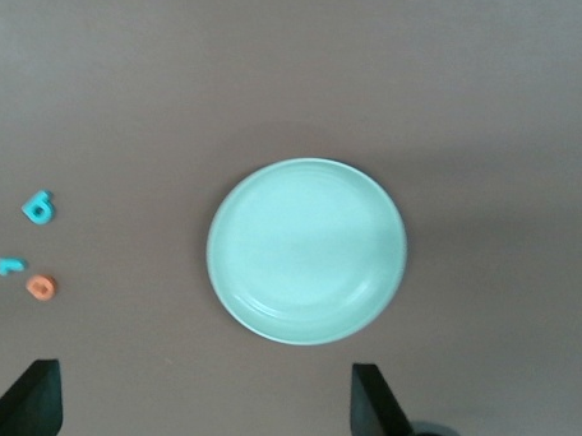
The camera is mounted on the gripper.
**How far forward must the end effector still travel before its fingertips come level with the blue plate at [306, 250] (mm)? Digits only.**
351

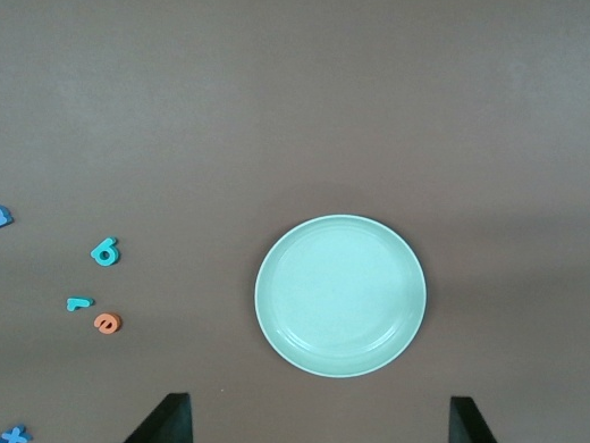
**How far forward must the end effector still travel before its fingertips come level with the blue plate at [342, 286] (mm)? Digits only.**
362

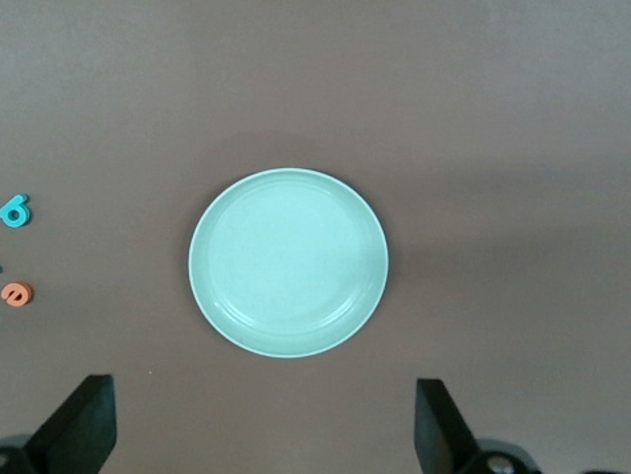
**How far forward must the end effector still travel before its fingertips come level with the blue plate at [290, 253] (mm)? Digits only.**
363

